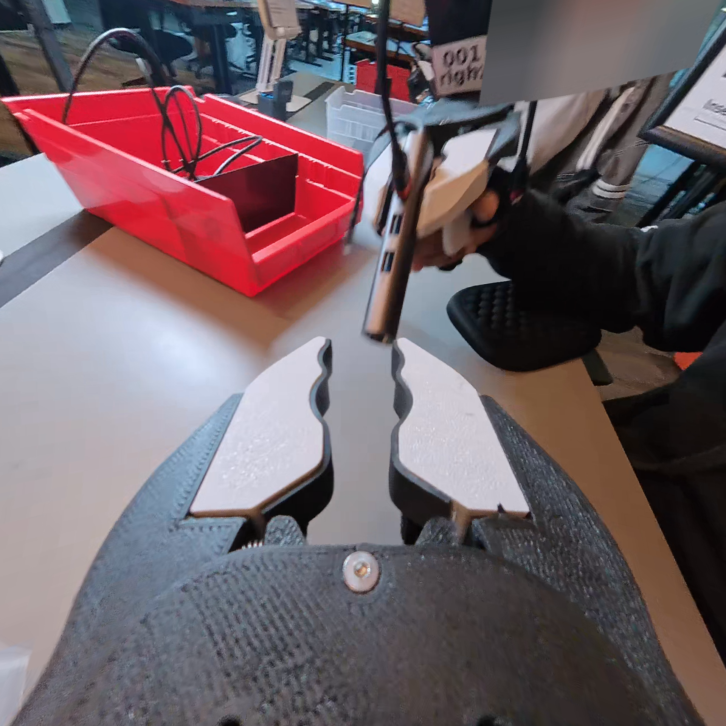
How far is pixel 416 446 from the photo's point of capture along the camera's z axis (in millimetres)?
77

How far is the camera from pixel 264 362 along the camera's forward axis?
0.271 m

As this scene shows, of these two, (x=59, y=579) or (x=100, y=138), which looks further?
(x=100, y=138)

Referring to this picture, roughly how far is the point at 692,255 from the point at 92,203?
642 millimetres

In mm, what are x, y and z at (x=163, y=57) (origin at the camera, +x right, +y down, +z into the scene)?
(-1656, -2533, 2523)

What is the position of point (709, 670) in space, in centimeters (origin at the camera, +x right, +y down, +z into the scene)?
(20.6, 18.3, 18.1)

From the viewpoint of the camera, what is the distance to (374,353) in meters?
0.301

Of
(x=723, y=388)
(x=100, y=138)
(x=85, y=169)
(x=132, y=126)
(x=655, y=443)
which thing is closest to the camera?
(x=723, y=388)

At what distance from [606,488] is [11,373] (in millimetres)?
467

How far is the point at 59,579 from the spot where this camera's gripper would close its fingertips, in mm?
200

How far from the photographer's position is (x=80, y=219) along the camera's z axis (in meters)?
0.357

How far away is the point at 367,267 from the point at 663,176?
516.1cm

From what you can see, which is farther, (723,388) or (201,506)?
(723,388)

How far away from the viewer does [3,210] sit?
0.343 metres

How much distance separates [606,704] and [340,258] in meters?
0.407

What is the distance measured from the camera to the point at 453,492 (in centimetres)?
6.6

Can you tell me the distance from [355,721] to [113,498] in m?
0.216

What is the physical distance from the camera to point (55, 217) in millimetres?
352

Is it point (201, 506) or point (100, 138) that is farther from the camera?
point (100, 138)

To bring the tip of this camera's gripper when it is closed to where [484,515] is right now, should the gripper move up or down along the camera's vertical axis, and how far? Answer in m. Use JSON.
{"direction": "down", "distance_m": 0.040}

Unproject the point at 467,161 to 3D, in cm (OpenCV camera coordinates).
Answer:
(5.8, -11.1, 16.7)

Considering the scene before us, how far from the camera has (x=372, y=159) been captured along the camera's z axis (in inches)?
7.78

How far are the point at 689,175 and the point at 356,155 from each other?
3159 millimetres

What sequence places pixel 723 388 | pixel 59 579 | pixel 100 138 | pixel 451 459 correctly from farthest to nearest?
pixel 100 138
pixel 723 388
pixel 59 579
pixel 451 459

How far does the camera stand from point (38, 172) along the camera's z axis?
40.6cm

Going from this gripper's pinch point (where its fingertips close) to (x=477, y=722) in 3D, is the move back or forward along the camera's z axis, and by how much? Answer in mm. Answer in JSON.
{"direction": "back", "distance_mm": 108}

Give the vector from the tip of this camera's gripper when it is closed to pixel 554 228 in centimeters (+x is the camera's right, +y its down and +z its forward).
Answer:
(19.4, -12.7, 16.4)
